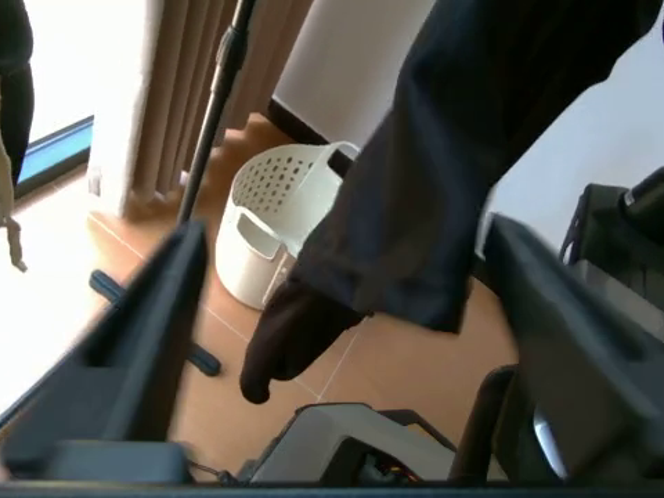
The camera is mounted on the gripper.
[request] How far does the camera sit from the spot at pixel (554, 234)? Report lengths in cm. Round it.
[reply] That's 158 cm.
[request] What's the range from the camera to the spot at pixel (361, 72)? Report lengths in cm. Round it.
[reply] About 160 cm.
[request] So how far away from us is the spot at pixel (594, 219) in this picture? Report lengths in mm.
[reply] Its depth is about 603 mm.
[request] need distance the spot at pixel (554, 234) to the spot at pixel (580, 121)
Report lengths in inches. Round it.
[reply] Around 16 in, point to point.
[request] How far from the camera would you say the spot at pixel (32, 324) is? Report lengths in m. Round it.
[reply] The camera is 1.03 m from the spot at pixel (32, 324).
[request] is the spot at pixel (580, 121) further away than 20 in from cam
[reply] yes
